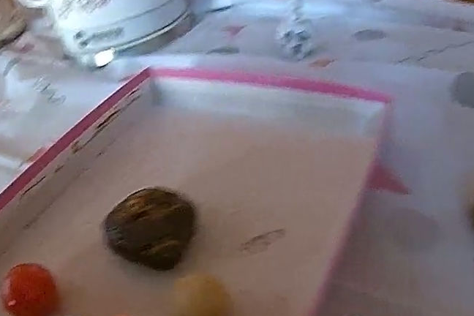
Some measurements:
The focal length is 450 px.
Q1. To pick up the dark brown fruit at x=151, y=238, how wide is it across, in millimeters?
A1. The dark brown fruit at x=151, y=238 is approximately 43 mm in width.

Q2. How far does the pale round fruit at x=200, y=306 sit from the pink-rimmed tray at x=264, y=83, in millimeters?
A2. The real-world distance between the pink-rimmed tray at x=264, y=83 and the pale round fruit at x=200, y=306 is approximately 172 mm.

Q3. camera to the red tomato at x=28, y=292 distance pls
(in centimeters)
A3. Measured from the camera, the red tomato at x=28, y=292 is 19.6 cm away.

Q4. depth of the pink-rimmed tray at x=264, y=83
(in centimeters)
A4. The depth of the pink-rimmed tray at x=264, y=83 is 29.3 cm.

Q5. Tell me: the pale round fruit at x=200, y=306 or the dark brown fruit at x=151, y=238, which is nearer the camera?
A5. For the pale round fruit at x=200, y=306 versus the dark brown fruit at x=151, y=238, closer to the camera is the pale round fruit.

